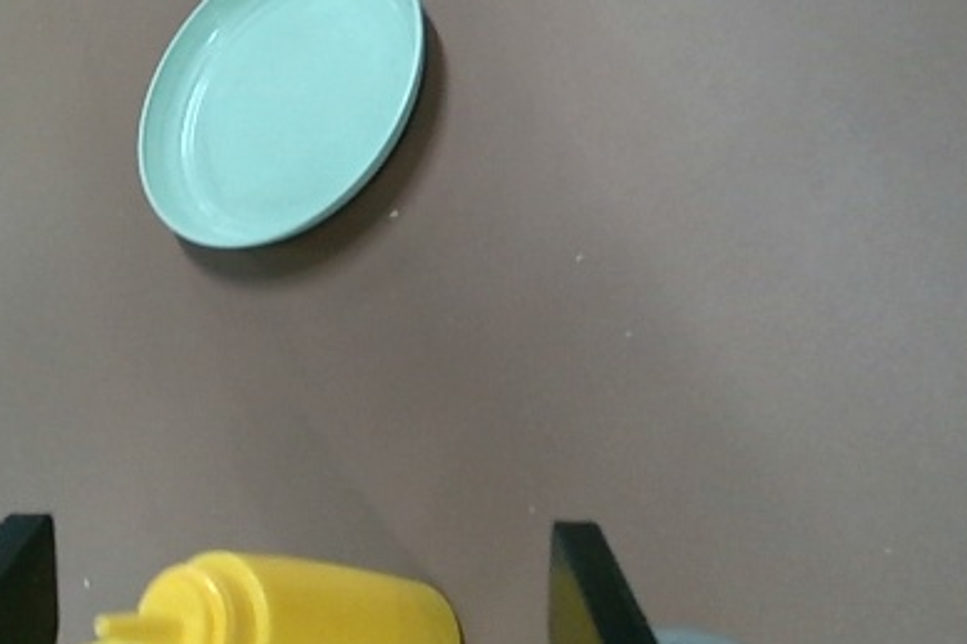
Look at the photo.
Prompt: For the yellow bottle, what's the left/right correction for the gripper?
Response: Left: 31 mm

Prompt: Vertical offset of the yellow bottle w.r.t. gripper axis, end-effector frame.
Response: Down: 86 mm

Prompt: Forward distance along the approach axis, fingertips to the yellow bottle?
Response: ~119 mm

